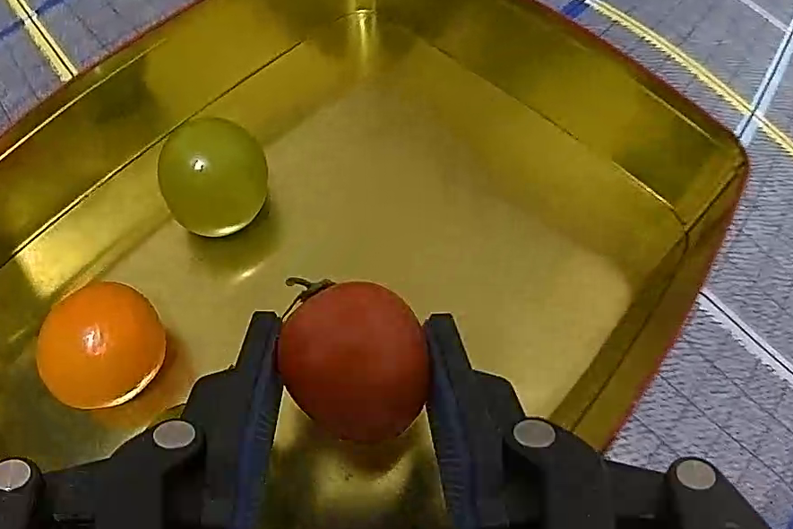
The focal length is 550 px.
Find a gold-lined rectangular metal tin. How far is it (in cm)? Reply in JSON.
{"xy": [668, 155], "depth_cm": 16.8}
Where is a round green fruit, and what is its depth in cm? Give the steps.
Location: (212, 175)
Opposite edges: (213, 117), (213, 238)
Apparent size = 238 - 117 = 121 px
Physical size ≈ 3.8 cm
Distance = focal length · physical size / apparent size = 550 · 3.8 / 121 = 17.3 cm
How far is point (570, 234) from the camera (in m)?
0.178
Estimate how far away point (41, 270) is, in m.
0.173
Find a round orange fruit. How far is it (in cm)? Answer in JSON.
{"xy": [100, 343], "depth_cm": 12.9}
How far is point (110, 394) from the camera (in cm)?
13.0
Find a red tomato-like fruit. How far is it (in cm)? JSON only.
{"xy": [354, 359], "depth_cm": 10.1}
